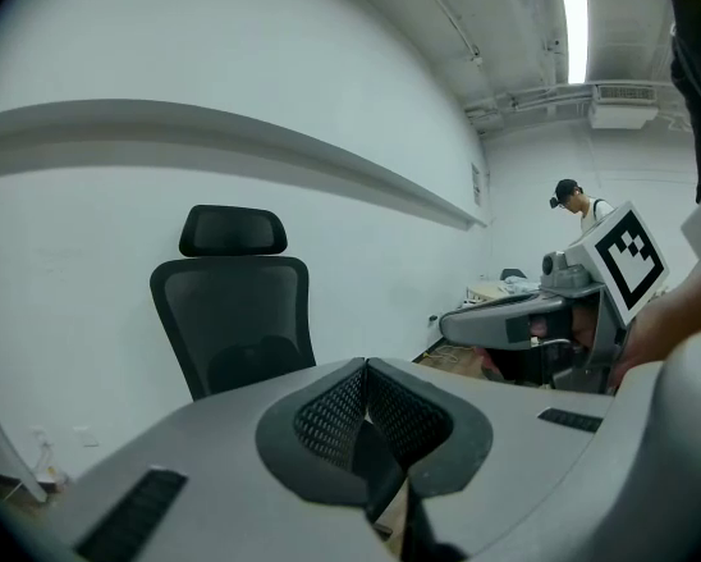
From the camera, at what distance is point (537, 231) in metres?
1.957

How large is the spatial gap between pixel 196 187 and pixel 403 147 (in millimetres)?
1049

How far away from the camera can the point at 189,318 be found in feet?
1.501

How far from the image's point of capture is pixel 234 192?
586 mm

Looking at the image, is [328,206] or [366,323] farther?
[366,323]

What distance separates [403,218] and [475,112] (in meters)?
2.386

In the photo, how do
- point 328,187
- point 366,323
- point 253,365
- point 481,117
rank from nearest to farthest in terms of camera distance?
point 253,365 < point 328,187 < point 366,323 < point 481,117

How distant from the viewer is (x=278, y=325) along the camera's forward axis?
64.1cm

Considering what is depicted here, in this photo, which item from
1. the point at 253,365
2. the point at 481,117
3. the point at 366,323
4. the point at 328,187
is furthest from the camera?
the point at 481,117

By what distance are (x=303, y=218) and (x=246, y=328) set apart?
48.3cm

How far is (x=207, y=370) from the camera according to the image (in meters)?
0.464

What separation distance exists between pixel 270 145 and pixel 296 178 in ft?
0.555

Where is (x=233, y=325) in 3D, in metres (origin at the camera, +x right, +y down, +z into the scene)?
(-0.355, 0.140, 0.540)

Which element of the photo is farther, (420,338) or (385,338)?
(420,338)

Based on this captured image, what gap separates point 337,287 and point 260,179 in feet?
1.872

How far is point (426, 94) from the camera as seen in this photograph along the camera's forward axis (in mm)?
1125

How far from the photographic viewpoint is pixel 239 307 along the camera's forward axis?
56.4cm

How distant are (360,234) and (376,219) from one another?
0.166 m

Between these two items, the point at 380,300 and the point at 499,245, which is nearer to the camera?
the point at 380,300

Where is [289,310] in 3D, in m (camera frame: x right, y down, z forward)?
(-0.217, 0.107, 0.679)

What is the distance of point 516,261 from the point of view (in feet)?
7.339

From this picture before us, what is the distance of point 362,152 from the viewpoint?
0.752 meters

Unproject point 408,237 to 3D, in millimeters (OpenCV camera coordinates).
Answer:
(407, -304, 1289)
